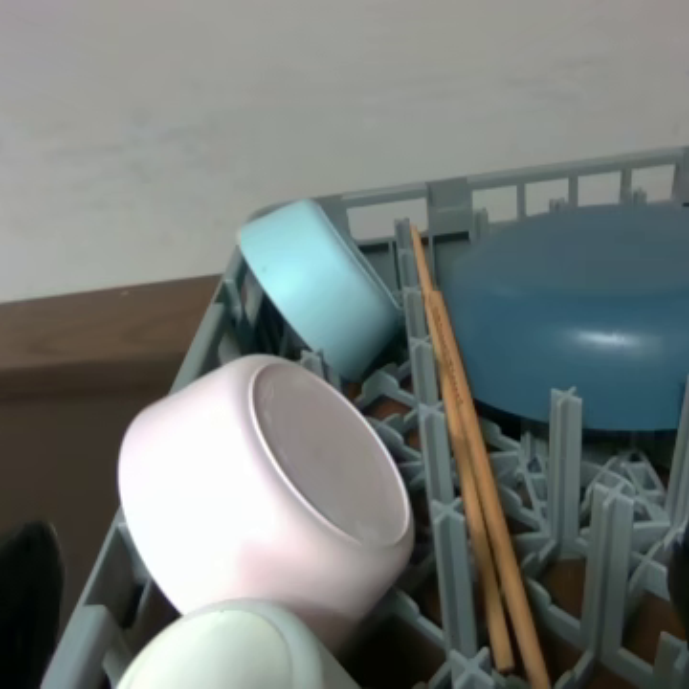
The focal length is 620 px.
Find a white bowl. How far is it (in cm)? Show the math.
Pixel: (259, 479)
Edge pixels: (196, 382), (340, 642)
Apparent span = √((340 - 196)² + (642 - 382)²) = 297 px
Real span ≈ 10.2 cm
Depth = focal length × real span / apparent span = 620 × 10.2 / 297 = 21.3 cm
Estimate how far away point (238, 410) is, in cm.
21.2
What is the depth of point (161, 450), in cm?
20.9
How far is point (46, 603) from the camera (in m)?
0.091
